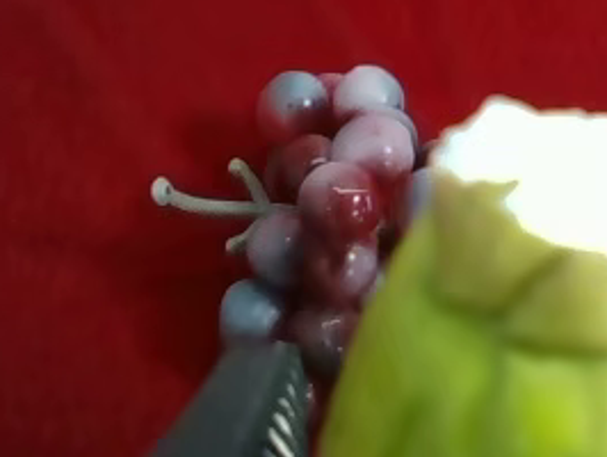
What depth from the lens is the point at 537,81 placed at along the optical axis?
409mm

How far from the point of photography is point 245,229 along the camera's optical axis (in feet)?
1.21

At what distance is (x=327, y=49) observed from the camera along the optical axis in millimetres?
402

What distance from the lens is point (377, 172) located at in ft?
1.01

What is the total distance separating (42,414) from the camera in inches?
13.29

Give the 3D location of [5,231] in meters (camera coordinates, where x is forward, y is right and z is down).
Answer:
(0.358, -0.073, 0.000)

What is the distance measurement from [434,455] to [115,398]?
0.27 meters

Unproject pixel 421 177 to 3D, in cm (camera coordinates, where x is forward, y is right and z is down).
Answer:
(31.5, 2.6, -1.1)

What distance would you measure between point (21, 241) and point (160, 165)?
41 mm

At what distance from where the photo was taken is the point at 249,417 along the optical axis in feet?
0.34

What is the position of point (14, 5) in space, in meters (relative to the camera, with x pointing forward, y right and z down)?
(0.391, -0.079, -0.061)

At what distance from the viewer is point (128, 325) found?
351 mm

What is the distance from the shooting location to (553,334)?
3.03 inches

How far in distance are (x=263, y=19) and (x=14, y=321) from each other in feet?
0.38

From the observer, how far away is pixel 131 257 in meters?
0.36

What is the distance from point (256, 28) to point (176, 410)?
0.12 metres
